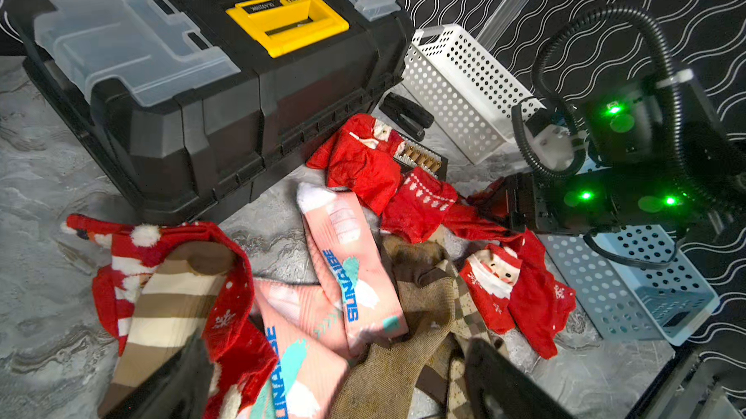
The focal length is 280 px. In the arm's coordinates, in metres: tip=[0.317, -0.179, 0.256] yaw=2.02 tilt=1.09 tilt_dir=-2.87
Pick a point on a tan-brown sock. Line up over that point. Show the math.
Tan-brown sock: at (170, 308)
Where the gripper would land: (267, 383)
Offset right in the picture ≈ -0.097 m
Offset up in the picture ≈ 0.056 m
Picture right, in the arm's axes = (cos(yaw), sin(yaw)) = (cos(2.02), sin(2.02)) = (-0.434, 0.901)
Picture up, in the arm's axes = (-sin(yaw), cos(yaw)) = (-0.901, -0.434)
Move = offset right × picture right + offset up × picture up = -0.097 × (-0.434, 0.901) + 0.056 × (-0.901, -0.434) = (-0.008, -0.112) m
New position = tip + move = (0.317, -0.179) + (-0.008, -0.112) = (0.309, -0.291) m
Distance to move = √((-0.008)² + (-0.112)²) = 0.112 m
Lined up before the move (within 0.02 m)? 0.112 ≥ 0.02, so no
